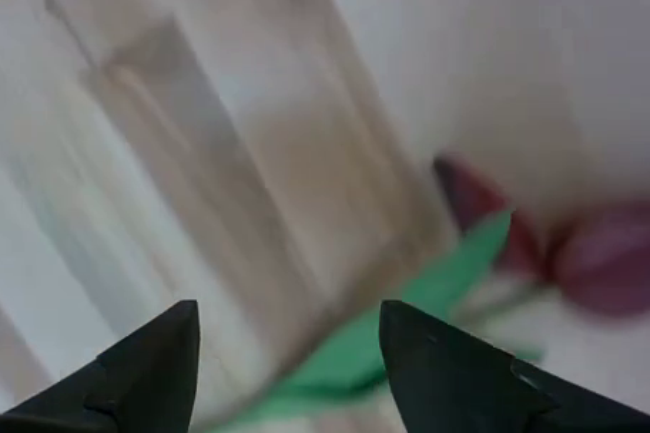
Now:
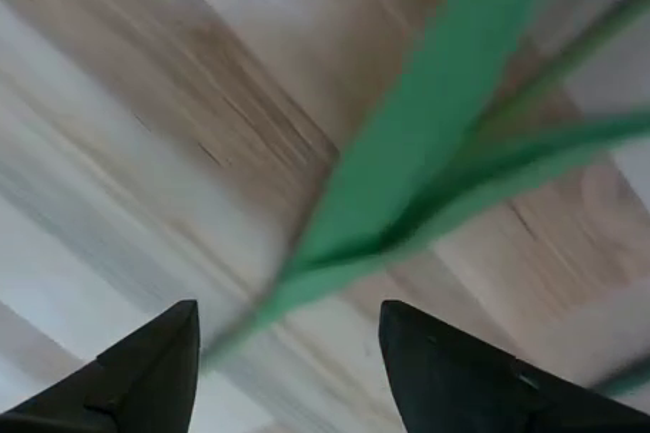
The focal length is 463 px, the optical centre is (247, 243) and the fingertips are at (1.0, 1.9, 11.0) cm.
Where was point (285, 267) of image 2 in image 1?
[273, 386]
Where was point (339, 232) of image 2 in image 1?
[321, 373]
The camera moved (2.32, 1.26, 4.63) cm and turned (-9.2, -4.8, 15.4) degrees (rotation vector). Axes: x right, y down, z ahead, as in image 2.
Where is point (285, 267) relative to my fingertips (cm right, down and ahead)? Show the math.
Match in image 1: (273, 386)
Lens distortion: small
Corrected for the turn = (273, 386) rotated by (9.2, 4.8, -15.4) degrees = (337, 293)
Parallax in x = 337 − 285 = 52 px
Pixels from centre = 337 − 247 = 90 px
Depth = (focal length × move right − pixels from centre × move ahead) / parallax = (463 × 2.32 − 90 × 4.63) / 52 = (1074.16 − 416.7) / 52 = 657.46 / 52 = 12.6 cm
Right of the camera = (x − centre x) × depth / focal length = (285 − 247) × 12.6 / 463 = 1.0 cm
Down from the camera = (y − centre y) × depth / focal length = (267 − 243) × 12.6 / 463 = 0.7 cm
From the fingertips = (right, down, depth) − fingertips = (1.0, 0.7, 12.6) − (1.0, 1.9, 11.0) = (0.0, -1.2, 1.6) cm
If I closed now, would that point be between the fingertips? no
